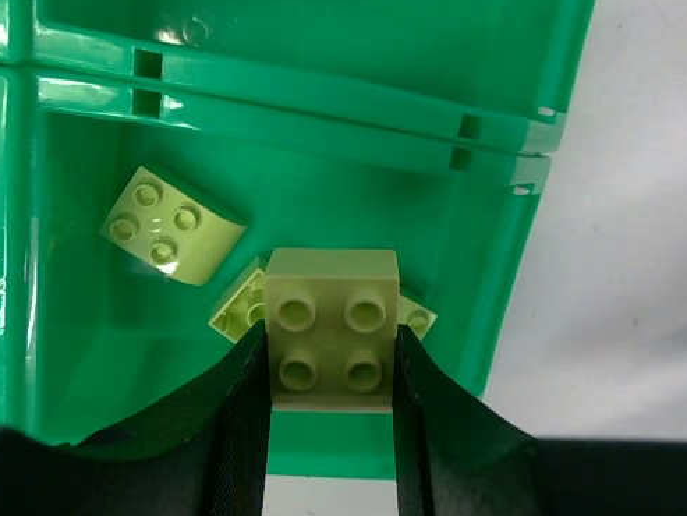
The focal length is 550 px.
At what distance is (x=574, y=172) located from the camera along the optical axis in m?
0.249

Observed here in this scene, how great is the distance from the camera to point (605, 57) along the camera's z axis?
0.767 ft

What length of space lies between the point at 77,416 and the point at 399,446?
0.392 feet

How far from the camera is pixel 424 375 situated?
104 mm

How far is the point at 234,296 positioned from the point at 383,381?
10.0cm

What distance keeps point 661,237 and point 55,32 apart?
0.269 m

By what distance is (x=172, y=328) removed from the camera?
24.1cm

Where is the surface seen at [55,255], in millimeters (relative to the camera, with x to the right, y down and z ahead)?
(-85, -1, 162)

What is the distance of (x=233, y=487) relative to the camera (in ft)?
0.300

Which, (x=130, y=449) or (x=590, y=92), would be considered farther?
(x=590, y=92)

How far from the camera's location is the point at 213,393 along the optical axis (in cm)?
9.4

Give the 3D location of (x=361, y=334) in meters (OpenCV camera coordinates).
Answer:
(0.004, 0.018, 0.130)

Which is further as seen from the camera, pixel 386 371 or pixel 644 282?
pixel 644 282

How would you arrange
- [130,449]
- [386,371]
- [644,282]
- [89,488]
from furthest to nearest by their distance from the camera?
[644,282] > [386,371] > [130,449] > [89,488]

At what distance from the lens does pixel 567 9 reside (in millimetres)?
182

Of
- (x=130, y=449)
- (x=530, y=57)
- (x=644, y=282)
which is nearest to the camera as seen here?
(x=130, y=449)

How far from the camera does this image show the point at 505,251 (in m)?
0.212

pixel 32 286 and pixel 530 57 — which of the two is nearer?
pixel 32 286

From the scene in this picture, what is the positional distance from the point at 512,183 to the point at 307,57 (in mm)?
98

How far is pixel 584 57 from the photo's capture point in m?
0.233

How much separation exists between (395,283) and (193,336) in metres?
0.143

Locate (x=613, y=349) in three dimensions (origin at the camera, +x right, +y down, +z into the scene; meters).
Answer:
(0.145, 0.049, 0.286)

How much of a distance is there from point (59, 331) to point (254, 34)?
127 millimetres
